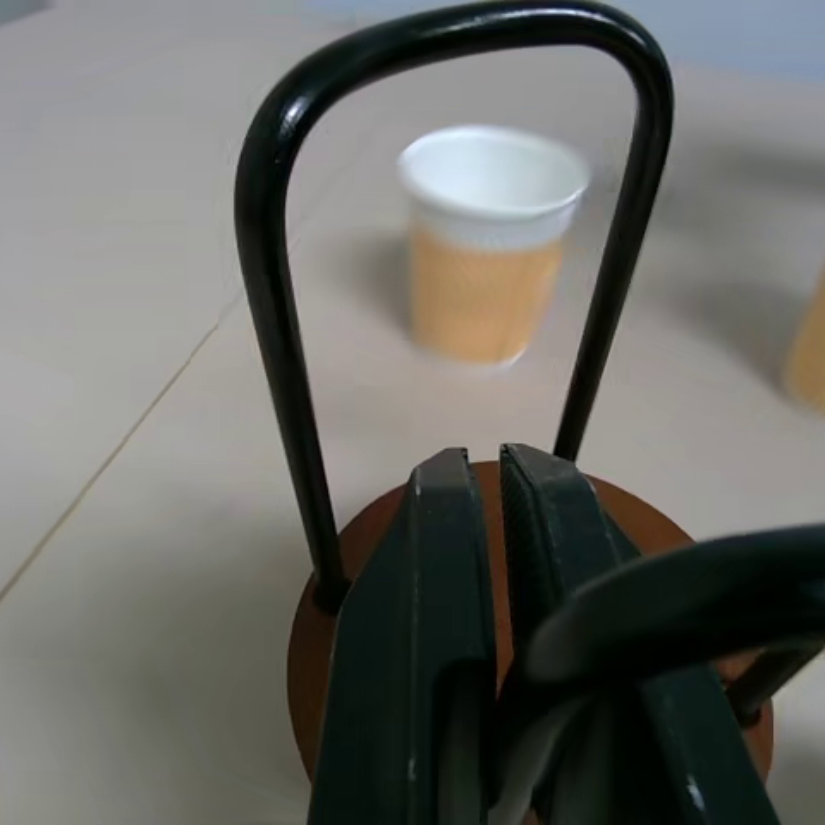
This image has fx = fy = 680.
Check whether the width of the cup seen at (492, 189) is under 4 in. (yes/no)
yes
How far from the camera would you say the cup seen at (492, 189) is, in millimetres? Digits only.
299
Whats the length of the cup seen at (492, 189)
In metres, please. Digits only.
0.100
